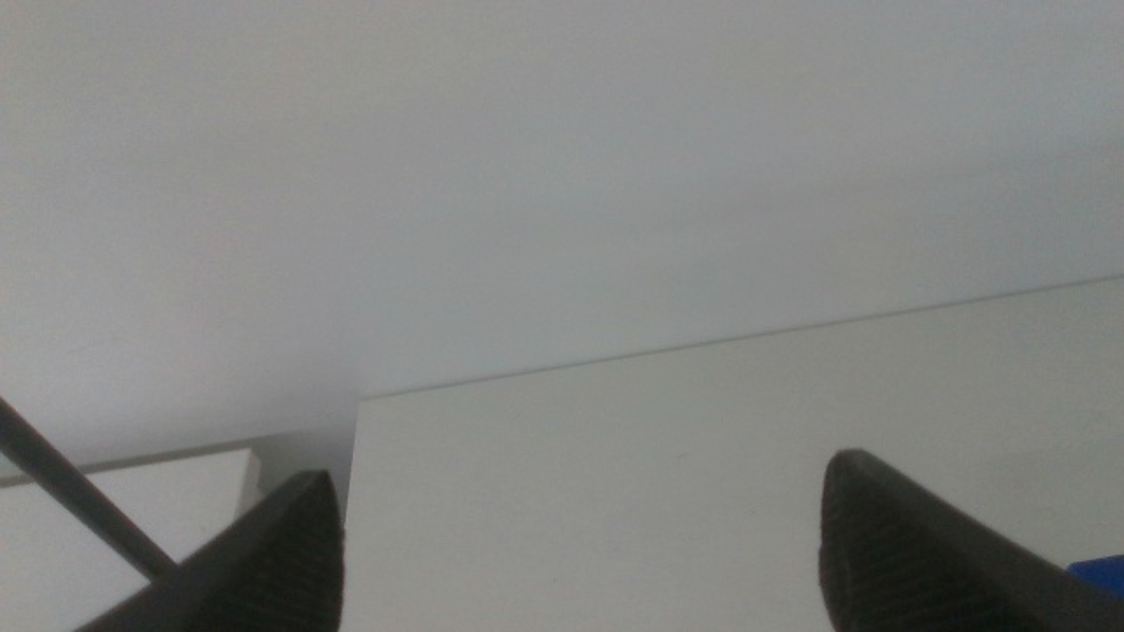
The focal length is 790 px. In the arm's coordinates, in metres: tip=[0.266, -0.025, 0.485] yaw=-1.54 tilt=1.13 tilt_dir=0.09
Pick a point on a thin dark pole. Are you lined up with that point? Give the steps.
Thin dark pole: pixel (25, 446)
Spot straight below the gripper: below the picture
Gap right in the picture ≈ -0.332 m
Gap up in the picture ≈ 0.196 m
Picture right, in the arm's axes = (cos(yaw), sin(yaw)) = (cos(-1.54), sin(-1.54)) = (0.031, -1.000)
Picture up, in the arm's axes = (-sin(yaw), cos(yaw)) = (1.000, 0.031)
Move = gap right × picture right + gap up × picture up = -0.332 × (0.031, -1.000) + 0.196 × (1.000, 0.031) = (0.186, 0.338) m
Target = tip + move = (0.266, -0.025) + (0.186, 0.338) = (0.452, 0.313) m
Distance to move = √(0.186² + 0.338²) = 0.386 m
Lined up (within 0.02 m)? 0.386 ≥ 0.02, so no
